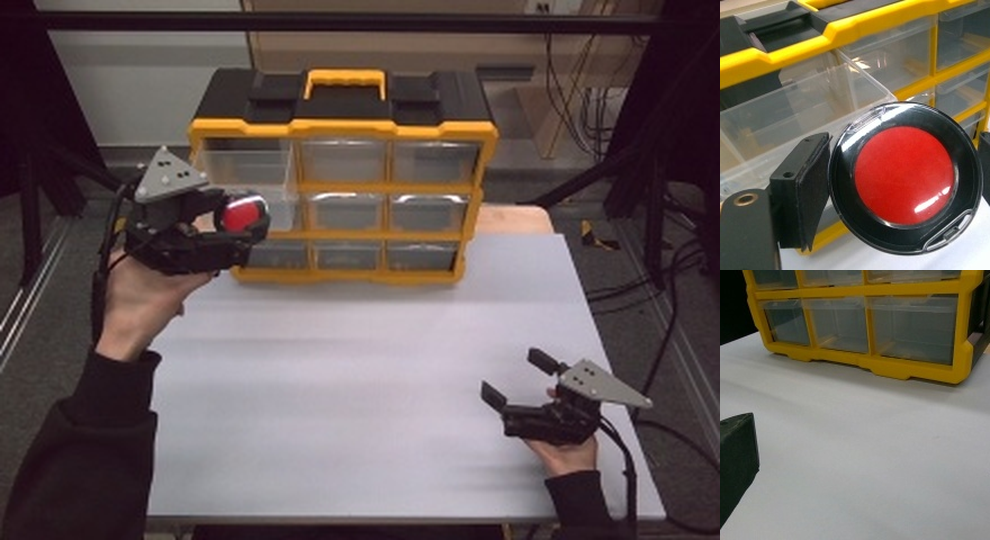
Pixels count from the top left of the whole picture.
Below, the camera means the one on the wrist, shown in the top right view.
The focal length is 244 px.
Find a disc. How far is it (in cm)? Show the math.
Location: (904, 173)
Edges: (828, 178), (981, 178)
Apparent size = 981 - 828 = 153 px
Physical size: about 5.0 cm
Distance from the camera = focal length * physical size / apparent size = 244 * 5.0 / 153 = 8.0 cm
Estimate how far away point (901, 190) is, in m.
0.077
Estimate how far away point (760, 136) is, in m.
0.215
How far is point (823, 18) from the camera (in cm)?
22.9
